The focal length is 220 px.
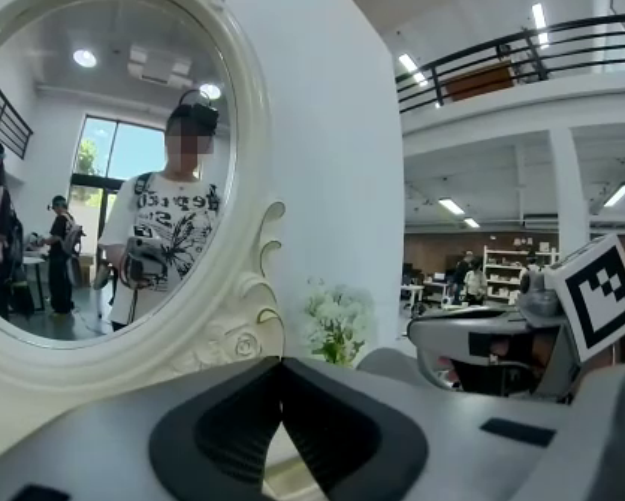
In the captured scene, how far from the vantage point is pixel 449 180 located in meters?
3.413

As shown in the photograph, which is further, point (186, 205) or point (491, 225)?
point (491, 225)

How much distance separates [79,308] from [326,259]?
436 mm

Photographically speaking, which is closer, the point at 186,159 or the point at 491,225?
the point at 186,159

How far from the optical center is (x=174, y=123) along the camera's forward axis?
267 mm

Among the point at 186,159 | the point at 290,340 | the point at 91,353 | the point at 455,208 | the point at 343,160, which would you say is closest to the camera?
the point at 91,353

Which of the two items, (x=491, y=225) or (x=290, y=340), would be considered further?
(x=491, y=225)

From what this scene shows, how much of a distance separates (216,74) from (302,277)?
0.395m

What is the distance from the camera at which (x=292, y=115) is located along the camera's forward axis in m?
0.404

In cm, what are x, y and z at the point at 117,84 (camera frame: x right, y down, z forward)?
(-27.3, -24.5, 20.8)

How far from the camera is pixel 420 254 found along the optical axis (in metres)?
5.204

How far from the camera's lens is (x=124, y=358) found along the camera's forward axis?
202 mm

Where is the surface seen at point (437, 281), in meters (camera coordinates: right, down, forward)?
(2.853, 0.710, 4.912)

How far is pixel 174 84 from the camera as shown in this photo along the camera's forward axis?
260 millimetres

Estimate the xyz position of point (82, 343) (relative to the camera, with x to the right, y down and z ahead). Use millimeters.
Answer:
(-282, 120, 186)

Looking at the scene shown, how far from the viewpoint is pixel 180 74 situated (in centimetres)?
26.2

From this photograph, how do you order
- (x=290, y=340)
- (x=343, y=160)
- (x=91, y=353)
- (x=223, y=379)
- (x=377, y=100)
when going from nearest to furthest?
(x=223, y=379)
(x=91, y=353)
(x=290, y=340)
(x=343, y=160)
(x=377, y=100)

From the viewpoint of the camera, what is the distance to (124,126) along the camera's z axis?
0.741 feet

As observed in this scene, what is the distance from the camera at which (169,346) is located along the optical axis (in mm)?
241

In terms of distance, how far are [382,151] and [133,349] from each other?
0.779 metres

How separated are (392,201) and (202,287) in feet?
2.154

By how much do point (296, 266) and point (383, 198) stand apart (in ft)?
1.345

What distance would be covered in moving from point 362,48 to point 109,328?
101.9 centimetres
